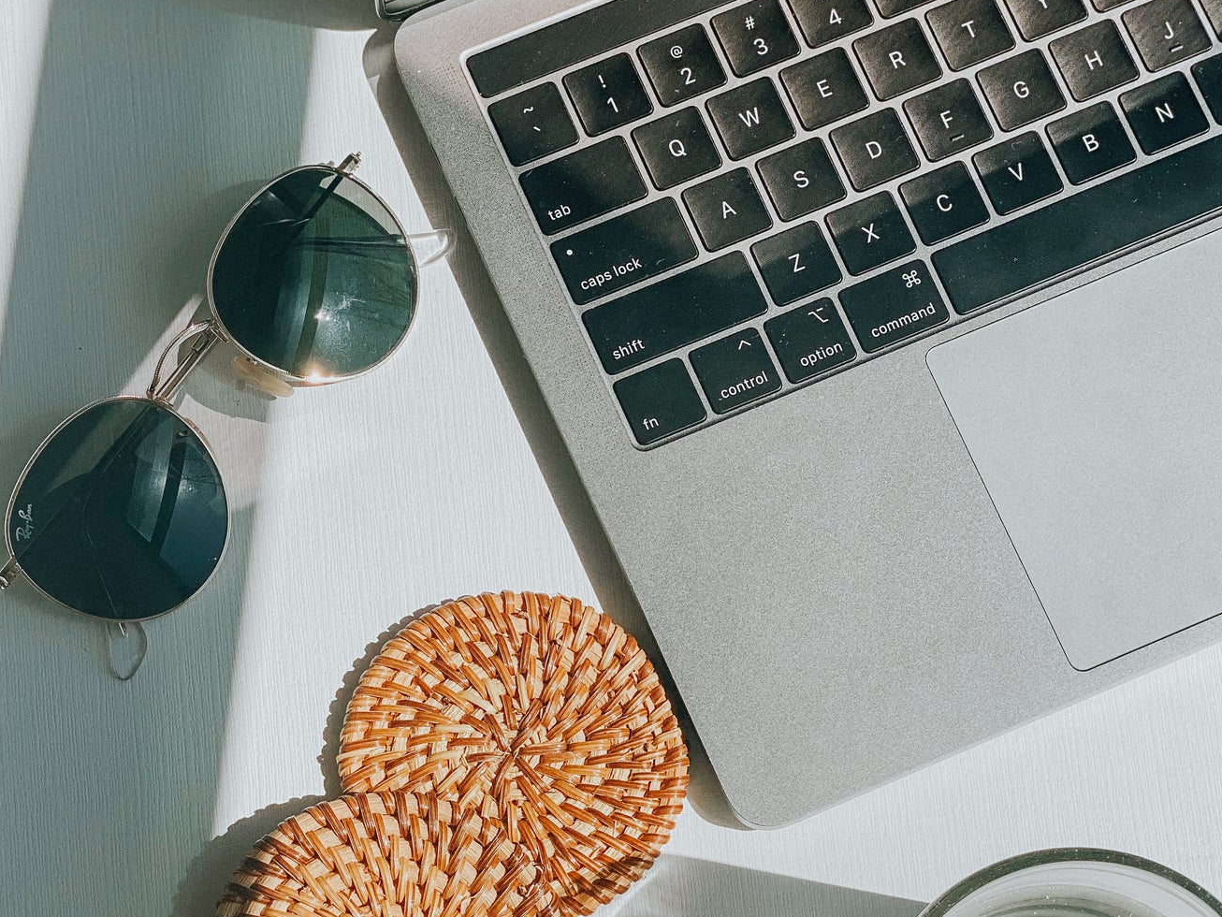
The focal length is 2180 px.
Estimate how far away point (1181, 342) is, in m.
0.520
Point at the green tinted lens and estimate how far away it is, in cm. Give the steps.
Location: (120, 511)
Endpoints: (52, 597), (190, 425)
Apparent span = √((190 − 52)² + (597 − 425)²) = 221 px
Actual span ≈ 5.1 cm
Depth = focal length × actual span ÷ apparent span = 2180 × 5.1 ÷ 221 = 50.3 cm
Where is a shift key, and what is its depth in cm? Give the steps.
Location: (676, 312)
Endpoints: (592, 344), (758, 282)
Apparent span = √((758 − 592)² + (344 − 282)²) = 177 px
Actual span ≈ 4.1 cm
Depth = focal length × actual span ÷ apparent span = 2180 × 4.1 ÷ 177 = 50.5 cm
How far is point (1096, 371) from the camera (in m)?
0.518
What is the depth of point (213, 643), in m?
0.509
